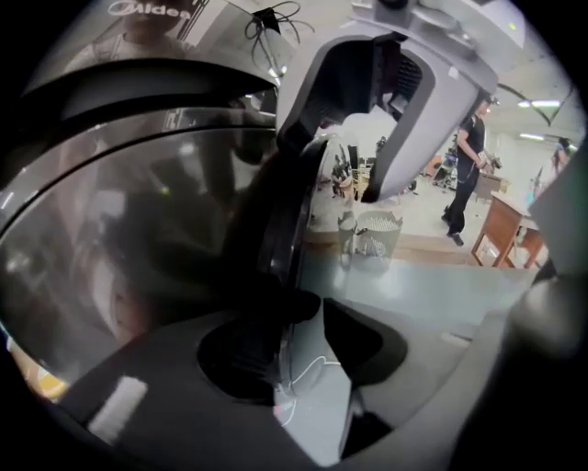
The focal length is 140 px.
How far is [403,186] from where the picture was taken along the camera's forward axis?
52mm

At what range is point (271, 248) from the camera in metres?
0.101

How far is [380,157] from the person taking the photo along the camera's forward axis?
0.051 meters

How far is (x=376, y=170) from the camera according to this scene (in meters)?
0.054

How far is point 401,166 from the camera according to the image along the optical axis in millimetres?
47

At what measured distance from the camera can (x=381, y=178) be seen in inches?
2.06

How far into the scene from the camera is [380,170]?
0.052m

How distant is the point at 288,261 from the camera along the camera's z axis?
10.0 centimetres
